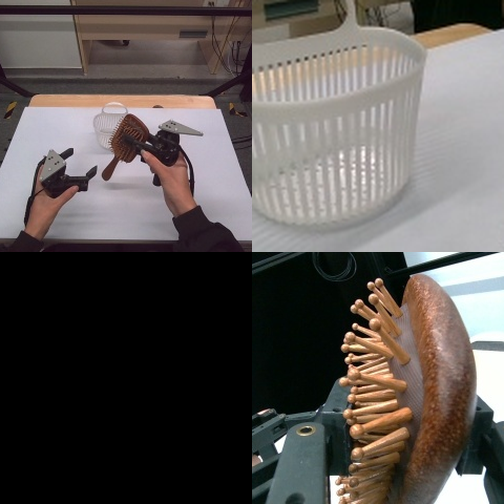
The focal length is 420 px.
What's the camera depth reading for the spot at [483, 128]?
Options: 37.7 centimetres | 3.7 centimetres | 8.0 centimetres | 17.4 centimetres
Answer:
37.7 centimetres
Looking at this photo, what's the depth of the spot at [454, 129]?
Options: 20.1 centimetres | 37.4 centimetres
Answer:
37.4 centimetres
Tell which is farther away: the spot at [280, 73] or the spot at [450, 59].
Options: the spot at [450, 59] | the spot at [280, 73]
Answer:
the spot at [450, 59]
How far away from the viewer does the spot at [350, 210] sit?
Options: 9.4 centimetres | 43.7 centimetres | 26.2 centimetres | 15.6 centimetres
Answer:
26.2 centimetres
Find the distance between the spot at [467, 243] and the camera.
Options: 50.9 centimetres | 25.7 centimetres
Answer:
25.7 centimetres
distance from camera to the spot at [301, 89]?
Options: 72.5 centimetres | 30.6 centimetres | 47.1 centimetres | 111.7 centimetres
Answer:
30.6 centimetres
